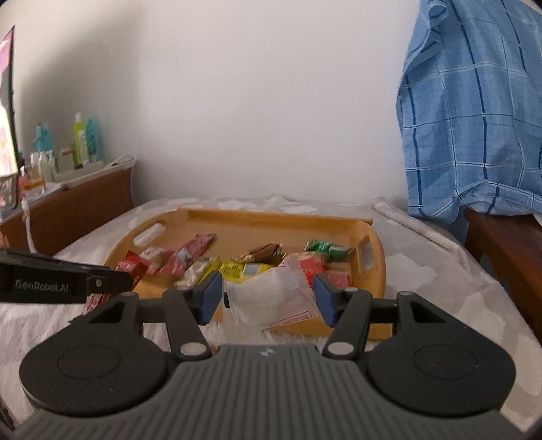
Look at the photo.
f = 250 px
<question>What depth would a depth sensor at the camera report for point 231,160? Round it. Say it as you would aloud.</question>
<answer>Seventy centimetres</answer>
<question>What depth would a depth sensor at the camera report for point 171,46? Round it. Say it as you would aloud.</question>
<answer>Sixty-one centimetres</answer>
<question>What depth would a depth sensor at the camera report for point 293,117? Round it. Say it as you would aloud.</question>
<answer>Sixty-three centimetres</answer>
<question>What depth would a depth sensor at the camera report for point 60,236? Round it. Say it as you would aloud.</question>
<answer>Forty-six centimetres</answer>
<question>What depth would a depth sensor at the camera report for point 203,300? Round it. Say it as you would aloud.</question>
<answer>Ten centimetres</answer>
